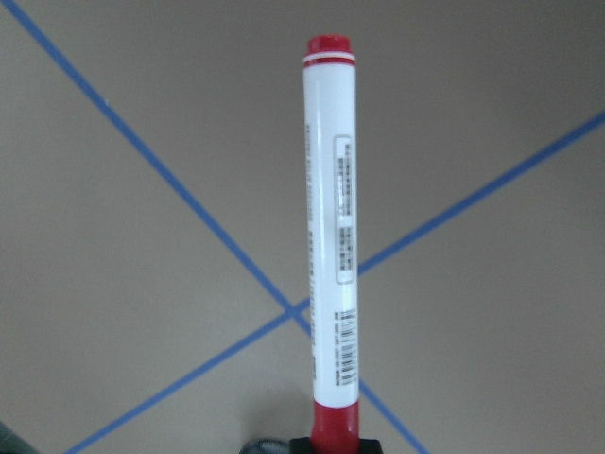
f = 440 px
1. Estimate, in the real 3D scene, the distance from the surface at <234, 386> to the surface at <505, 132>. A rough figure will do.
It comes to 37 cm.
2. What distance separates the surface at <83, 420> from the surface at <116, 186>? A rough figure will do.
It's about 31 cm.
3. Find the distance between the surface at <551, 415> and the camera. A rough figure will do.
Roughly 47 cm.
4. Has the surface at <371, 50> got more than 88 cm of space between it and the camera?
No
